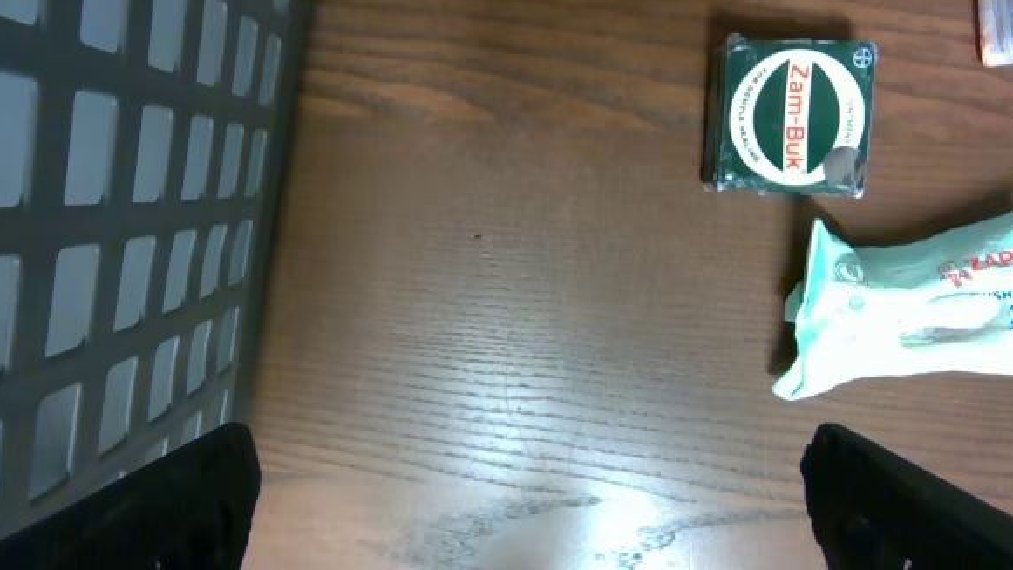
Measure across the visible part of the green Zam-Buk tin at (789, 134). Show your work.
Physical span ≈ 6.2 cm
Opposite edges: (786, 192), (794, 40)
Span in the image = √((794 - 786)² + (192 - 40)²) = 152 px
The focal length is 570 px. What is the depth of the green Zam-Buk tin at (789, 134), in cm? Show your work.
Depth = focal length · physical span / span in the image = 570 · 6.2 / 152 = 23.2 cm
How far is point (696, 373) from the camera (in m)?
0.272
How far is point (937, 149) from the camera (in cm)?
25.4
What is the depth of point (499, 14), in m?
0.260
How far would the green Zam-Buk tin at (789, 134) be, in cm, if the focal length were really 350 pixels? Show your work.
Depth = focal length · physical span / span in the image = 350 · 6.2 / 152 = 14.3 cm
